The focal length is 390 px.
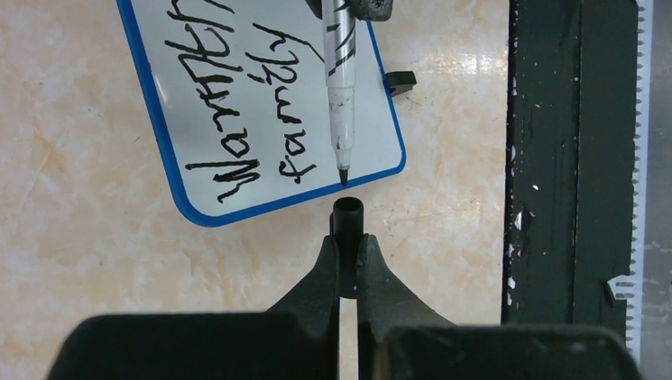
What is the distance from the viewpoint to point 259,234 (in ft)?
1.257

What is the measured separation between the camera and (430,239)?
373mm

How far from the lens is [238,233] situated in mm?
385

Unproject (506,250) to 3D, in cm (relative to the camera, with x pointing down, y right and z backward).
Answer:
(5.9, 16.6, -37.1)

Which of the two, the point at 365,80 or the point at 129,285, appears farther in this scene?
the point at 129,285

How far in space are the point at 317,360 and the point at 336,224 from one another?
0.089 m

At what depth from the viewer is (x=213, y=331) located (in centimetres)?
3.4

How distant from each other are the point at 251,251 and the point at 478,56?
0.290m

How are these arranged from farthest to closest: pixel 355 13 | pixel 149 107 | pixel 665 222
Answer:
pixel 665 222
pixel 149 107
pixel 355 13

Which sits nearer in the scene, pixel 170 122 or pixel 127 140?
pixel 170 122

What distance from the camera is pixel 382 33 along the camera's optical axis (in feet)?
1.220

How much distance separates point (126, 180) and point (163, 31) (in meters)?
0.222

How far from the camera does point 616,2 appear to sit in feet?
1.160

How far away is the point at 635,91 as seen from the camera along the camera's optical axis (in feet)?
1.160

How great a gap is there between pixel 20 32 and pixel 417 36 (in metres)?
0.388

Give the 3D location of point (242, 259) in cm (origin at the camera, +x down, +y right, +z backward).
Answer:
(6.8, -9.2, -38.5)

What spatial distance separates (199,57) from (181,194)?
8.2cm

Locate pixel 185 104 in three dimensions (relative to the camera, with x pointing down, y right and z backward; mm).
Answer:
(-47, -82, -216)

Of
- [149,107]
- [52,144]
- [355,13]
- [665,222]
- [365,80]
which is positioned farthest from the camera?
[52,144]

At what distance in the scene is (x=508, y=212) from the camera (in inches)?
14.60

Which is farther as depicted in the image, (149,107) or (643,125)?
(643,125)

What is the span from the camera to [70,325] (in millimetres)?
396

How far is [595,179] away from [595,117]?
5.9cm
